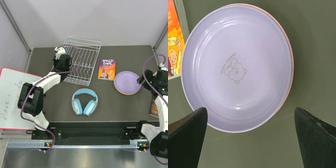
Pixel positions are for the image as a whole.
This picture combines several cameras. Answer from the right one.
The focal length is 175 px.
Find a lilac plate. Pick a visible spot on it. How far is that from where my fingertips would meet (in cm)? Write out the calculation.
Where the fingertips would meet: at (250, 110), depth ≈ 14.9 cm
Lilac plate: at (236, 67), depth ≈ 30.5 cm
Ahead = object depth − fingertip depth = 30.5 − 14.9 = 15.6 cm
Right of the fingertips ≈ -2.8 cm
Down from the fingertips ≈ -5.4 cm
Total distance = √(ahead² + right² + down²) = √(15.6² + (-2.8)² + (-5.4)²) = 16.7 cm
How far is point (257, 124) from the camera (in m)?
0.257
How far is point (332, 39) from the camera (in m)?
0.256
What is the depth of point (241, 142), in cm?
32.3
